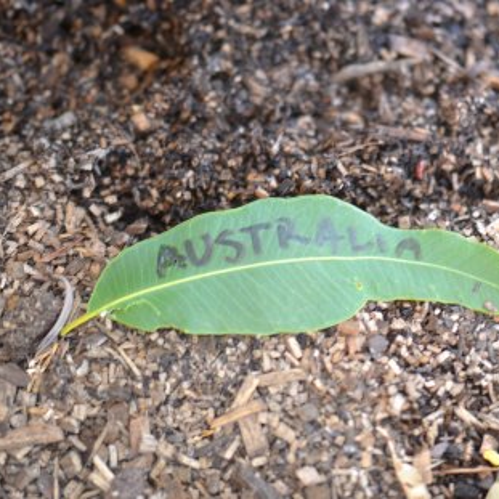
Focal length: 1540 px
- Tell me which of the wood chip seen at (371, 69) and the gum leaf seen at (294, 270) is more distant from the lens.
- Probably the wood chip.
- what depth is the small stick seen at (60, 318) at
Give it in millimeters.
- Roughly 428 mm from the viewpoint.
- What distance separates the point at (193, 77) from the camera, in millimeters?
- Around 484 mm.
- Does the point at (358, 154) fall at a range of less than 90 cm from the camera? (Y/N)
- Y
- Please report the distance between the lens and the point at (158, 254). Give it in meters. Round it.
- It's roughly 0.43 m from the lens.
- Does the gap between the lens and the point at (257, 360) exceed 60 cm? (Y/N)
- N
